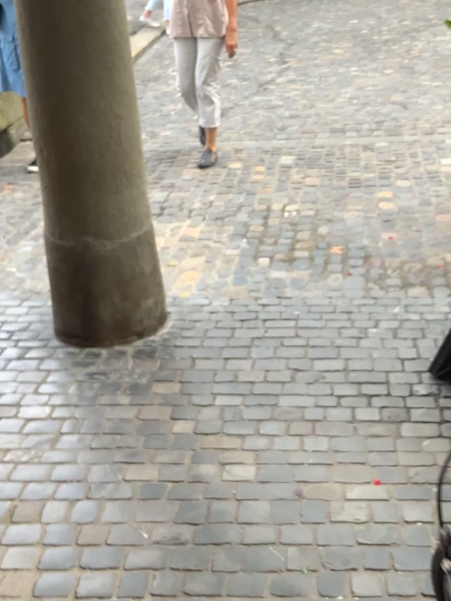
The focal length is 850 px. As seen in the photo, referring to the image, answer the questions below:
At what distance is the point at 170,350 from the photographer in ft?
10.8

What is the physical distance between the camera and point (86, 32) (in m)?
2.93

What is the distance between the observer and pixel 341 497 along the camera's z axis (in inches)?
92.3

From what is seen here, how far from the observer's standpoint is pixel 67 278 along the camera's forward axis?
3.31 metres

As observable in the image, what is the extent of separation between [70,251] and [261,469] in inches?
47.9

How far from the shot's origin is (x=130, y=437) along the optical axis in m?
2.72

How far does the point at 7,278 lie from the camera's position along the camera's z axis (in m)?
4.15

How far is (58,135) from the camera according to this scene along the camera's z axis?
121 inches

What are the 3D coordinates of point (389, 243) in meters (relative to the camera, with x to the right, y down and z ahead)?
(0.81, -0.28, 4.19)

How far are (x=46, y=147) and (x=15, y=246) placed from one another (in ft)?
5.18

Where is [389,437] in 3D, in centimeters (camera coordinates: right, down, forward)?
(50, 43, 260)

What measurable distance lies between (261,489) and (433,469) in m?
0.49

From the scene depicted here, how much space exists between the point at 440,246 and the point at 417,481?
1954 millimetres

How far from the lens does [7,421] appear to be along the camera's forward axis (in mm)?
2859

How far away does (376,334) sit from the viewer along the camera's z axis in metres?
3.28

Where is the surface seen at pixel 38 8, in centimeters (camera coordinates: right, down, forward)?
(-61, -96, 288)
